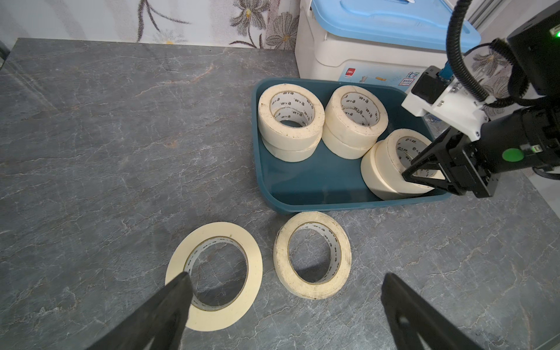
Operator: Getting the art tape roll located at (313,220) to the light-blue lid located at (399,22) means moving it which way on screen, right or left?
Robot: right
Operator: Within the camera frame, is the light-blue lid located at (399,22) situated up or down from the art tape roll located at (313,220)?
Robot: up
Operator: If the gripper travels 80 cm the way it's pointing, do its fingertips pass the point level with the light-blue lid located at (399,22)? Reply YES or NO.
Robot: YES.
